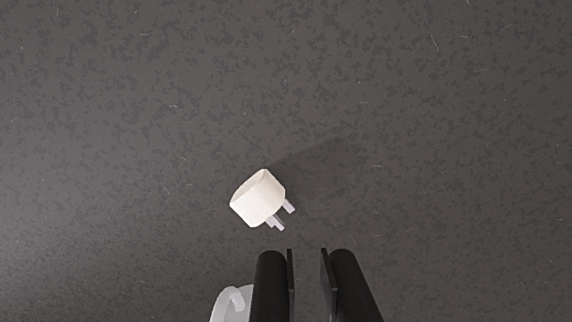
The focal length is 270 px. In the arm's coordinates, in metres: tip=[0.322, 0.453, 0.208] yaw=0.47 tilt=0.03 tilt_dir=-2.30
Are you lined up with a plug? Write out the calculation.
Plug: pixel (261, 200)
Spot straight below the gripper: (296, 169)
Gap right in the picture ~ -0.028 m
Gap up in the picture ~ -0.011 m
Picture right, in the arm's axes = (cos(yaw), sin(yaw)) = (cos(0.47), sin(0.47)) = (0.892, 0.453)
Picture up, in the arm's axes = (-sin(yaw), cos(yaw)) = (-0.453, 0.892)
Move = gap right * picture right + gap up * picture up = -0.028 * (0.892, 0.453) + (-0.011) * (-0.453, 0.892) = (-0.020, -0.022) m
New position = tip + move = (0.322, 0.453) + (-0.020, -0.022) = (0.302, 0.431) m
Length of the move = sqrt((-0.020)**2 + (-0.022)**2) = 0.030 m
Lined up (within 0.02 m)? 0.030 >= 0.02, so no
